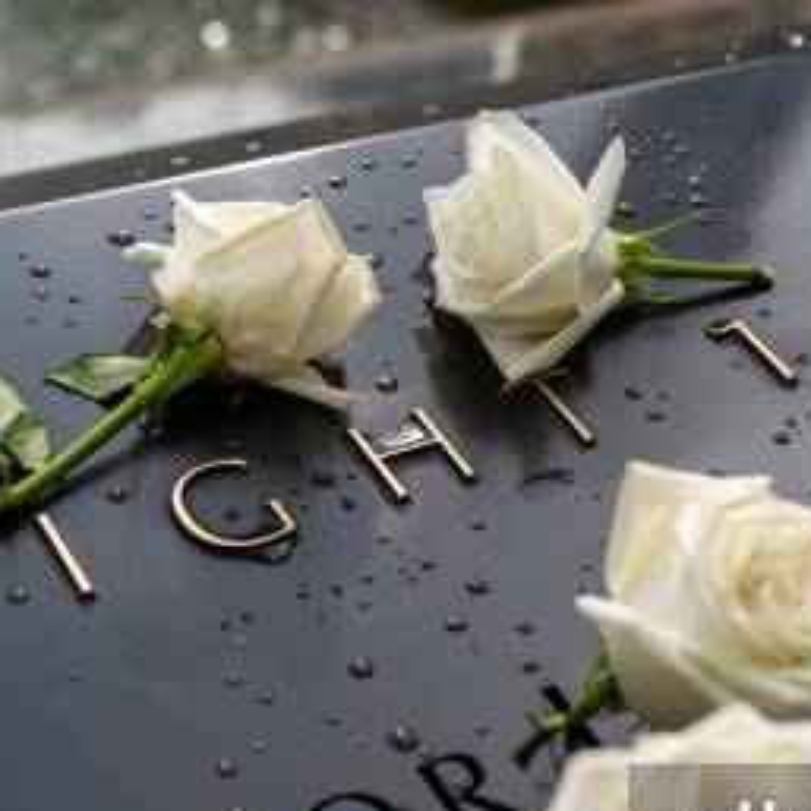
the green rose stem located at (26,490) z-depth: 69.1 cm
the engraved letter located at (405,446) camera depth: 72.6 cm
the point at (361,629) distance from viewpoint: 68.7 cm
